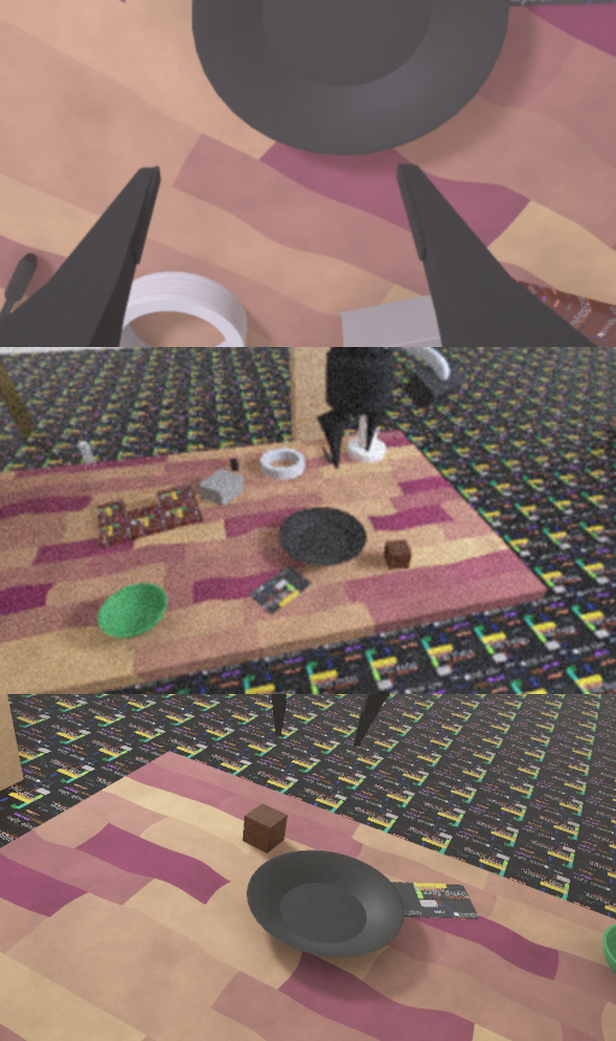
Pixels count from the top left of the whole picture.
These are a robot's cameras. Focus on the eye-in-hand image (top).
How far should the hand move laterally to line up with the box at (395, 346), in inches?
3.0 in to the right
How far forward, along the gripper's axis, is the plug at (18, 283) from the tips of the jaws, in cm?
~16.8 cm
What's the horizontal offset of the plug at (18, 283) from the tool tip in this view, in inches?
6.8 in to the left
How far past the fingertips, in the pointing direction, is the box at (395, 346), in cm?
~13.7 cm
